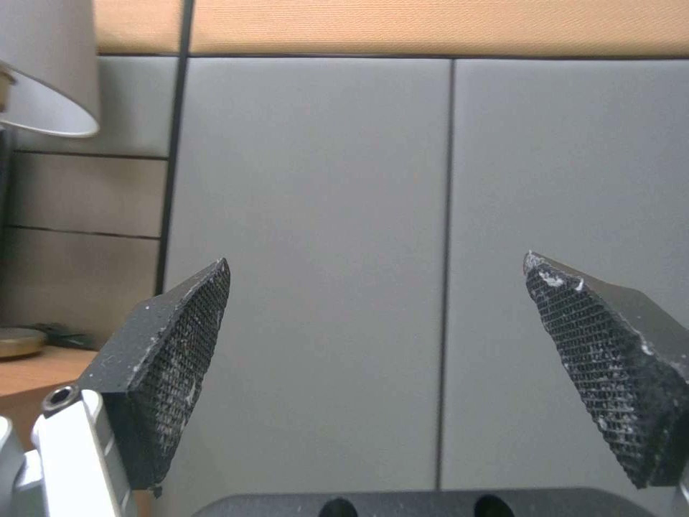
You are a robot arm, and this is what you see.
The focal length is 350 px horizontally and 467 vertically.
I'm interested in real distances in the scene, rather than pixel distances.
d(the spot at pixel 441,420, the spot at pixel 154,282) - 21.6 inches
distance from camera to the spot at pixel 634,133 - 21.8 inches
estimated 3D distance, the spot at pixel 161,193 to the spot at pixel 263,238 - 9.1 inches
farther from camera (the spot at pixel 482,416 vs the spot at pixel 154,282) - the spot at pixel 154,282
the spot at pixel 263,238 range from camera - 24.6 inches
